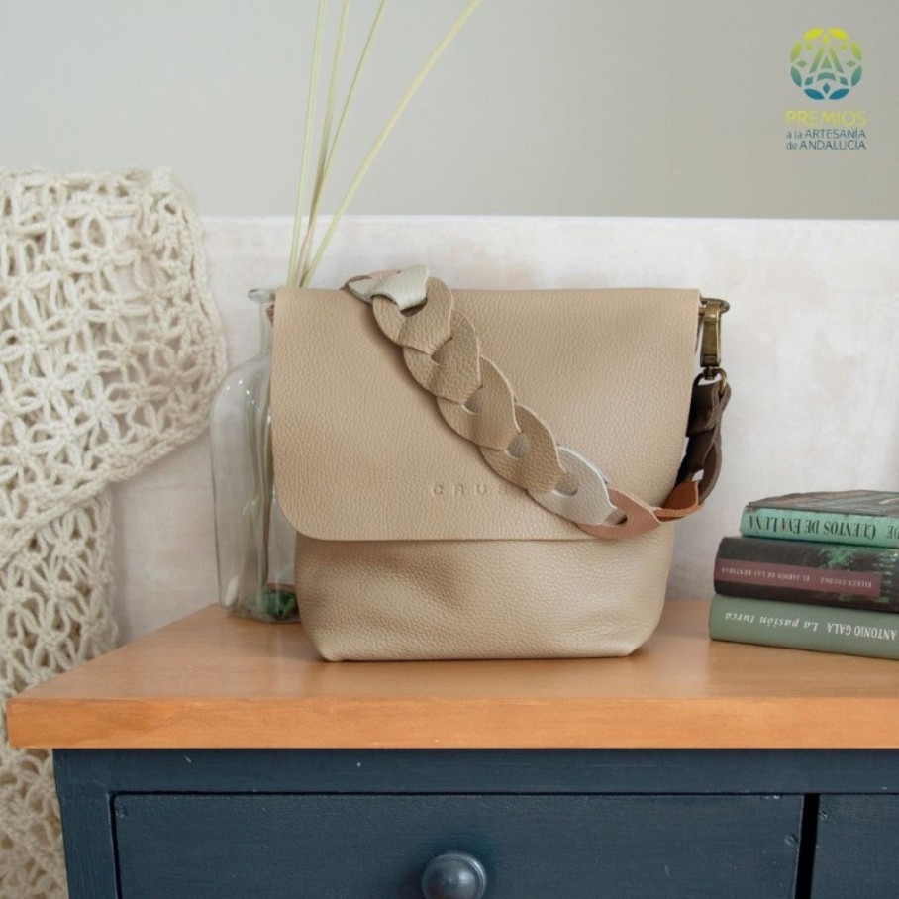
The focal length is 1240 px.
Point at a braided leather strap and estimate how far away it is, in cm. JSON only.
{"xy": [500, 411], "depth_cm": 69.6}
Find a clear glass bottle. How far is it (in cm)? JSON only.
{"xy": [249, 489], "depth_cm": 83.9}
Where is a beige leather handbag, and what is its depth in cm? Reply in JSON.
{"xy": [489, 461], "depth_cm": 70.1}
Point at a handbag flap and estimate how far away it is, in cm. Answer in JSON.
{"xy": [438, 472], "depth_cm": 70.2}
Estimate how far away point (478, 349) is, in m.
0.70
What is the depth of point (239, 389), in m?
0.82
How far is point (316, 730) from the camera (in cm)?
64.0
